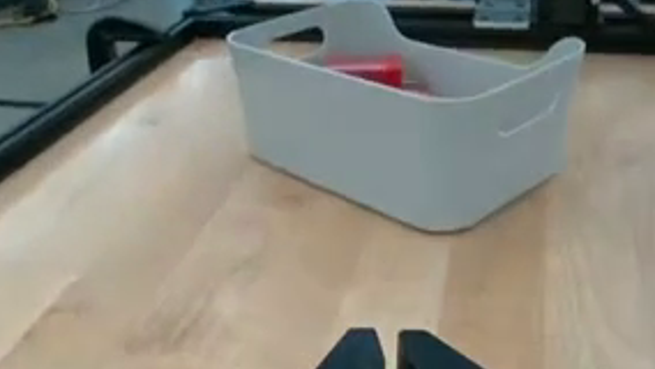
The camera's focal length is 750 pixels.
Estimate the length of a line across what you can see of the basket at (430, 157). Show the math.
Physical size: about 20.3 cm
Edge pixels: (238, 84), (562, 146)
Size in the image = sqrt((562 - 238)^2 + (146 - 84)^2) = 330 px
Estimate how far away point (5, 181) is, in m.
0.503
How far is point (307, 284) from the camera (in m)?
0.381
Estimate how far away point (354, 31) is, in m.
0.549
